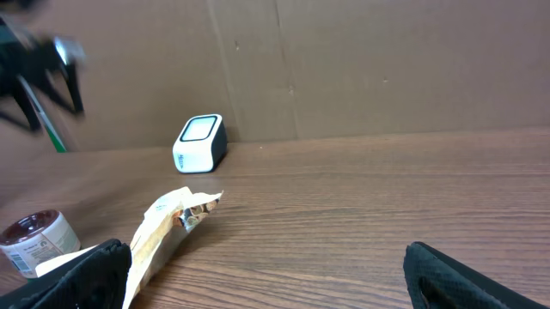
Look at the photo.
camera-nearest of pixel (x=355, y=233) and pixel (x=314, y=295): pixel (x=314, y=295)
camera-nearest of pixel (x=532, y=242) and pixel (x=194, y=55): pixel (x=532, y=242)
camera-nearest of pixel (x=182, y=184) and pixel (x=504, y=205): pixel (x=504, y=205)
